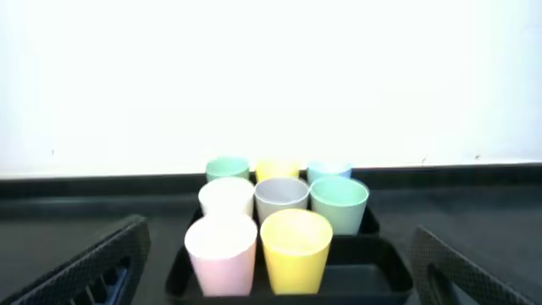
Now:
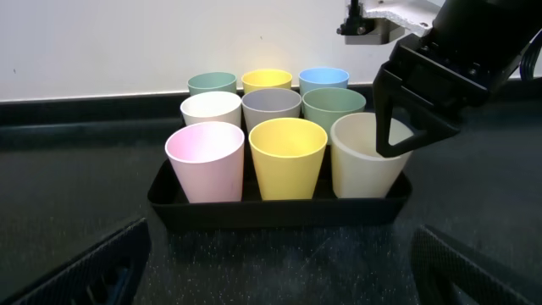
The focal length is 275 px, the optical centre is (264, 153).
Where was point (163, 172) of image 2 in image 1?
[179, 260]
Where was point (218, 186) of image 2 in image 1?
[231, 280]
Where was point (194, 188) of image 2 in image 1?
[209, 282]
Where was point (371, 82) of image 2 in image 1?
[373, 168]
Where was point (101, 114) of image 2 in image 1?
[123, 190]
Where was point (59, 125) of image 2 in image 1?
[84, 199]
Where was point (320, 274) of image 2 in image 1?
out of view
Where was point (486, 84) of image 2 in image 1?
moved
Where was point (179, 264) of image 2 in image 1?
out of view
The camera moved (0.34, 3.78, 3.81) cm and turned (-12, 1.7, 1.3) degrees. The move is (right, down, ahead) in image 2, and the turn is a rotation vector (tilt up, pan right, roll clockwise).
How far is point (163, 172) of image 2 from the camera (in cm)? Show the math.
Same point in image 1: (179, 260)
Lens distortion: small
Without the rotation = (179, 260) rotated by (12, -1.7, -1.3) degrees = (177, 200)
Parallax in y = 200 - 172 = 28 px
Pixels from centre = 200 - 153 = 47 px
Depth = (focal length × move down - pixels from centre × move ahead) / parallax = (275 × 3.78 - 47 × 3.81) / 28 = (1039.5 - 179.07) / 28 = 860.43 / 28 = 30.7 cm
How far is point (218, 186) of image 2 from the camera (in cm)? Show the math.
Same point in image 1: (231, 280)
Lens distortion: small
Without the rotation = (231, 280) rotated by (12, -1.7, -1.3) degrees = (227, 216)
Parallax in y = 216 - 186 = 30 px
Pixels from centre = 216 - 153 = 63 px
Depth = (focal length × move down - pixels from centre × move ahead) / parallax = (275 × 3.78 - 63 × 3.81) / 30 = (1039.5 - 240.03) / 30 = 799.47 / 30 = 26.6 cm
